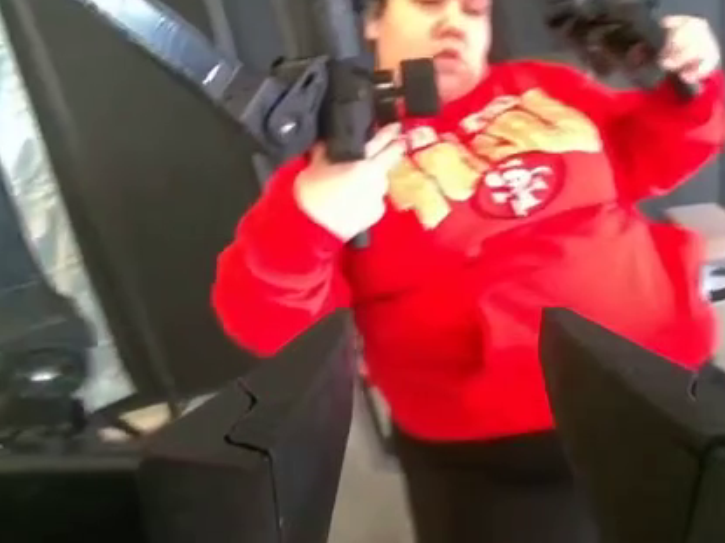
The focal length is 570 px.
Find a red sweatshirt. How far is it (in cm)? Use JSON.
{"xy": [514, 233], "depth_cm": 67.8}
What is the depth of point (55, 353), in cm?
42.6
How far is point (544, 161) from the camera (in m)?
0.710
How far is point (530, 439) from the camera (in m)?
0.702
